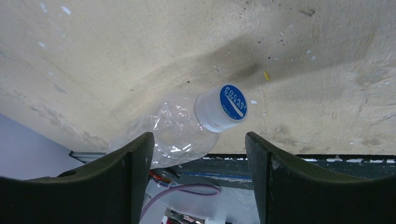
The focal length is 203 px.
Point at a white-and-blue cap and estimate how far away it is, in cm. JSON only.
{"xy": [224, 106], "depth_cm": 12.6}
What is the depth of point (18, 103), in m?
0.365
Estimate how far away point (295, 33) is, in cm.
11.5
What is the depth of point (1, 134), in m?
0.477
